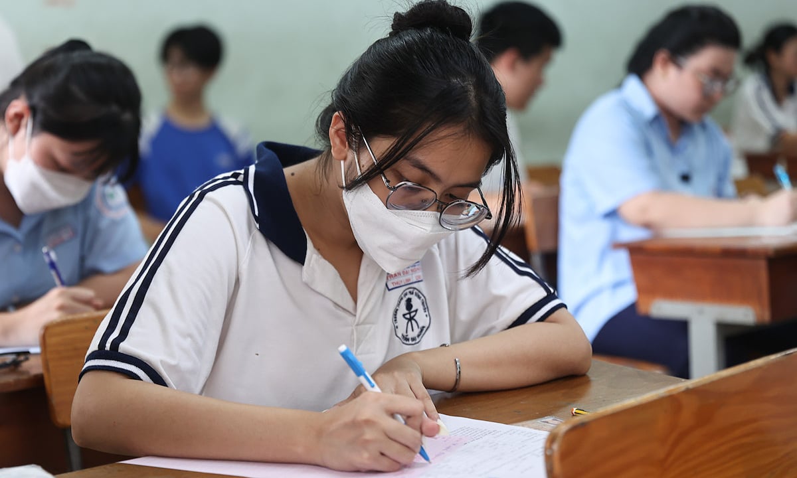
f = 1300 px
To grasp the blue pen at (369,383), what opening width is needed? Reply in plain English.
Looks like 0.01 metres.
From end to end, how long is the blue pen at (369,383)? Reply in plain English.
close to 0.13 metres
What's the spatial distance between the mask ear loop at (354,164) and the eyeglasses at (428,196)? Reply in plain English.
That's roughly 0.08 metres.
